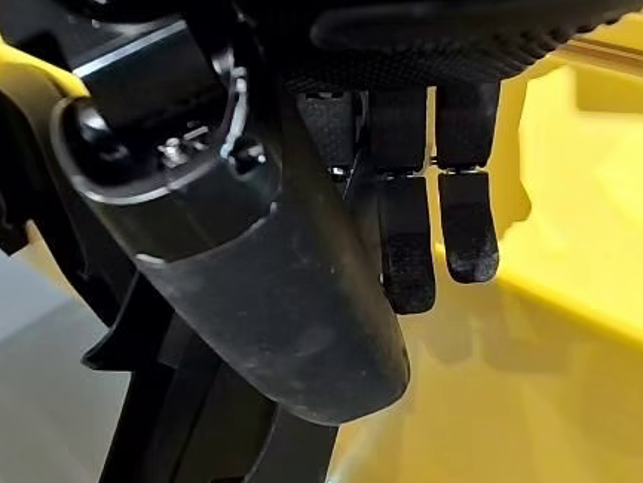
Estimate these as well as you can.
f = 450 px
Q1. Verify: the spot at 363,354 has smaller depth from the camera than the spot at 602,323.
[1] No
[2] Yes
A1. [2] Yes

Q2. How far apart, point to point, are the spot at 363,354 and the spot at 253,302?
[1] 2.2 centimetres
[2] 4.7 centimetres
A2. [1] 2.2 centimetres

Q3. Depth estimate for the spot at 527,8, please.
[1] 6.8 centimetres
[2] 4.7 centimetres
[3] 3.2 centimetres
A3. [2] 4.7 centimetres

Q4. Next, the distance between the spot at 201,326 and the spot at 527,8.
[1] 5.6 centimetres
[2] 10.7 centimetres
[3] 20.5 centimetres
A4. [1] 5.6 centimetres

